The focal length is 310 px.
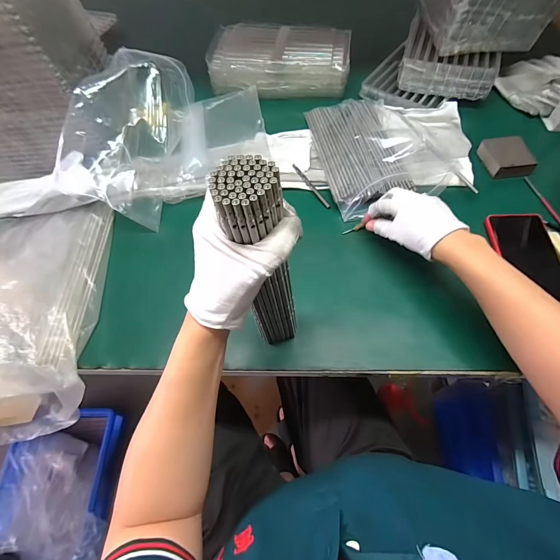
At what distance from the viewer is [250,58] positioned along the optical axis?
2.023ft

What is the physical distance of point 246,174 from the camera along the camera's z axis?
0.21 metres

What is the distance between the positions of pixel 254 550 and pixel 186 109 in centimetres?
67.7

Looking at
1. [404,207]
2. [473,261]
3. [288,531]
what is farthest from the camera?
[404,207]

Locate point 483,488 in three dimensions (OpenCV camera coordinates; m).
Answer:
(0.148, 0.152, 0.229)

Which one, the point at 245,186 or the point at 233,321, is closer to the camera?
the point at 245,186

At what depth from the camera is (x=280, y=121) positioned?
0.72 m

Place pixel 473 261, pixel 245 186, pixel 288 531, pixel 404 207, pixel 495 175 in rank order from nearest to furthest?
pixel 245 186, pixel 288 531, pixel 473 261, pixel 404 207, pixel 495 175

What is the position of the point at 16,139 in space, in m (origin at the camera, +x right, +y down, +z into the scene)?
(-0.437, -0.233, 0.521)

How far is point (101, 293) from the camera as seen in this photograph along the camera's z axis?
46.7cm

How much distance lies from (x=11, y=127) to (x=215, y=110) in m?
0.35

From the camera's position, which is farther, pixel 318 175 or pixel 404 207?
pixel 318 175

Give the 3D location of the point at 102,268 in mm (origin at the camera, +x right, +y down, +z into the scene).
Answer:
(-276, -18, 487)

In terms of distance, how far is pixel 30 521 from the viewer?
78.2cm

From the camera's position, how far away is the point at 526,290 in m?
0.32

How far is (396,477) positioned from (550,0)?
2.396ft

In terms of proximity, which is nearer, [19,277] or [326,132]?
[19,277]

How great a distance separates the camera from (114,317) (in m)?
0.48

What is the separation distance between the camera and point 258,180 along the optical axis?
20.3 cm

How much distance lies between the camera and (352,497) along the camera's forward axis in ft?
0.84

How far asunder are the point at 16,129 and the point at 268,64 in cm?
45.4

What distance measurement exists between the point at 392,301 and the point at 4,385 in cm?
48.2

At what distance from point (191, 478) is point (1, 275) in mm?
356
